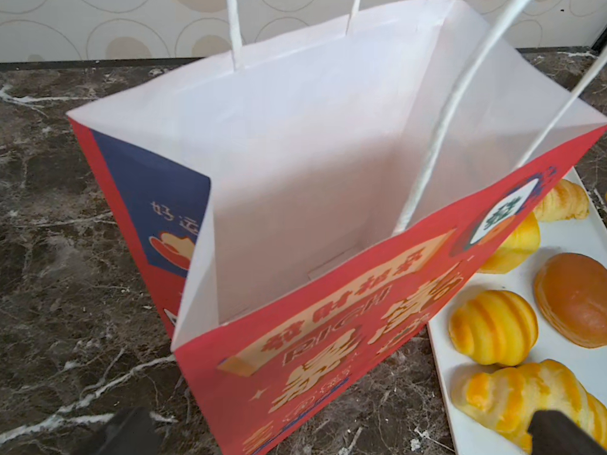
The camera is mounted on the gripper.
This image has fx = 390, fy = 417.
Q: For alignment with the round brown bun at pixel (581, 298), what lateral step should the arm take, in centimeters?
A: About 24.8 cm to the right.
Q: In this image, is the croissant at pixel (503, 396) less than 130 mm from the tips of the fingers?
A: Nope.
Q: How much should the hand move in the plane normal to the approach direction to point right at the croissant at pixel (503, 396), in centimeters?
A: Move the gripper 14.3 cm to the right and 20.9 cm down.
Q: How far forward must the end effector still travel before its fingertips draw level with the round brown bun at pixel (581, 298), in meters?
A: Estimated 0.258 m.
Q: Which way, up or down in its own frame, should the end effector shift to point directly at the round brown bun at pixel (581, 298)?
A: It's down in the gripper's frame.
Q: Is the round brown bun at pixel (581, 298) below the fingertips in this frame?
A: Nope.
